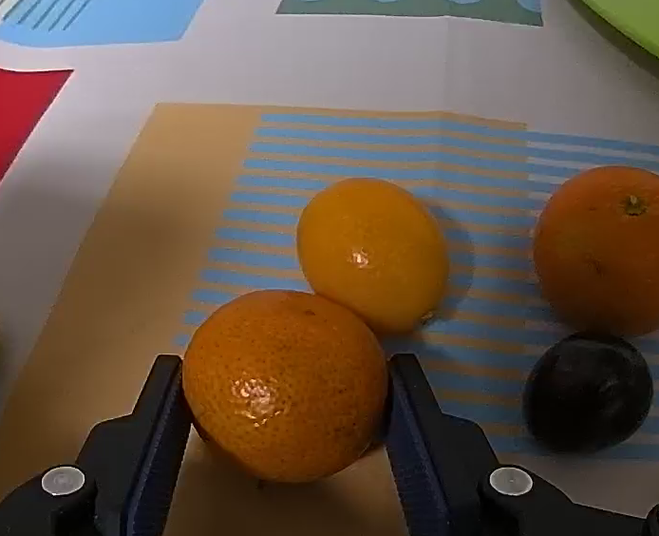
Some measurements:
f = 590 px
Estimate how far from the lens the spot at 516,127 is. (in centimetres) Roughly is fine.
Its depth is about 17 cm.
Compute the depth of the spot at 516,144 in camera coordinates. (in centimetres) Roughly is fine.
Roughly 17 cm.
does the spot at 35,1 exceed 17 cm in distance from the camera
yes
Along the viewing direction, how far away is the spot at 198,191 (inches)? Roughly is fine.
Approximately 7 in.
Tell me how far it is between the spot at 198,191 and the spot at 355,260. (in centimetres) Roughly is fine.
~7 cm
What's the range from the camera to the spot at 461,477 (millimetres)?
Maybe 81 mm.
